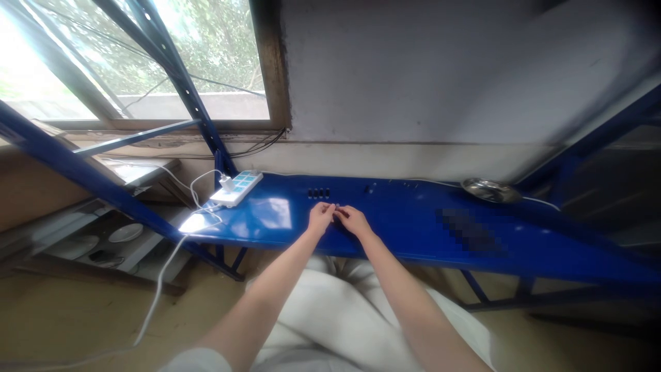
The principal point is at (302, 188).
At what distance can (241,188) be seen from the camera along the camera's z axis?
581 millimetres

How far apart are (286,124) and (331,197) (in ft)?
1.265

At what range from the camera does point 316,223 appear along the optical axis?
1.276 feet

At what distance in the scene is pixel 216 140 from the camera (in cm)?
61.6

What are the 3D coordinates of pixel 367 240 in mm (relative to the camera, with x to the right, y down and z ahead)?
(147, 157, 368)

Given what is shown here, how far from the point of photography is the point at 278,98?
1.643ft

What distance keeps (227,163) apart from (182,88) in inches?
13.04

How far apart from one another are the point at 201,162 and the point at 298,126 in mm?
496

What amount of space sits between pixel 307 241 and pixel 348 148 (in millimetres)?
452

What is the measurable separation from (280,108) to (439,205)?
683 mm

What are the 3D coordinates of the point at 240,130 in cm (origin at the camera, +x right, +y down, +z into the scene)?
(-24.0, -29.1, 62.2)

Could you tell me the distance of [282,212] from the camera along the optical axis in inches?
69.68

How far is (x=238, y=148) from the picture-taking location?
2.105 ft

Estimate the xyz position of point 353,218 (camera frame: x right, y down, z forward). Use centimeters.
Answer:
(12.8, 10.1, 40.8)

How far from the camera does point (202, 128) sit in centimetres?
56.7

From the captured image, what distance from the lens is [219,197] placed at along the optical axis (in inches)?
21.04

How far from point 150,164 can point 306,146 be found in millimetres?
674

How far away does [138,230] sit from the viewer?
69.7cm
